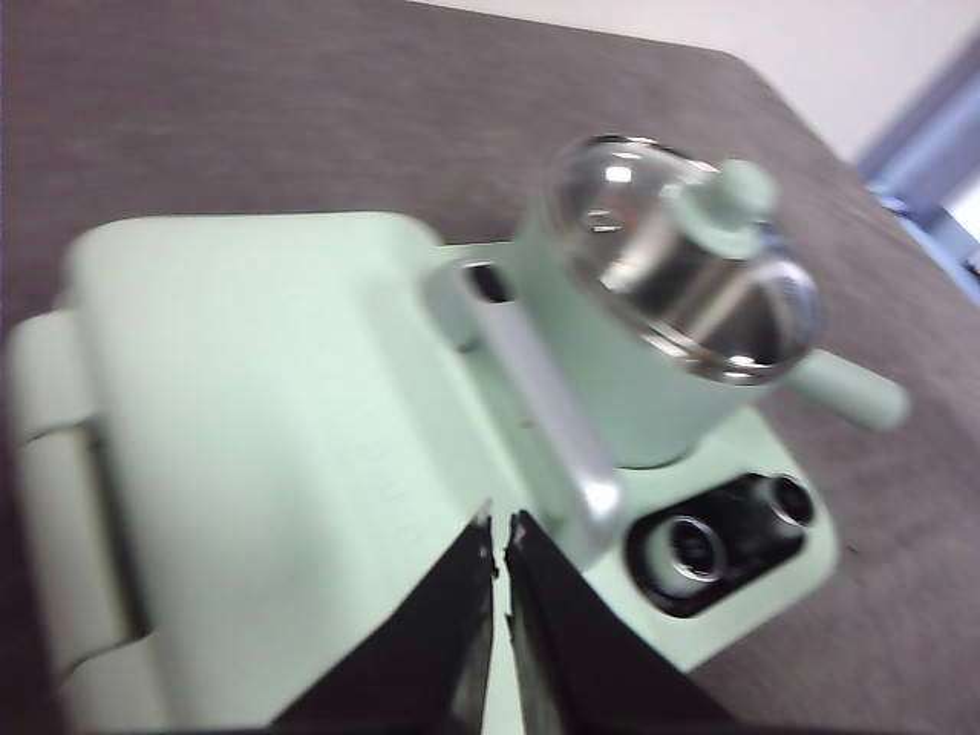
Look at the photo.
Compute the lateral displacement of the flat cover at [261, 444] from the center of the fingertips. In mm, please. Answer: 88 millimetres to the left to line up with the flat cover at [261, 444].
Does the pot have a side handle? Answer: Yes, it does
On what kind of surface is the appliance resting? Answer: A dark greyish-brown surface
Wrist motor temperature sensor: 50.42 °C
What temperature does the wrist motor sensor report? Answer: 50.42 °C
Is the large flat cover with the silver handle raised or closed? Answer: The large flat cover is closed.
Is the gripper going to be short of the flat cover at [261, 444] even after moving 300 millimetres in the direction it points? Yes or no? Answer: no
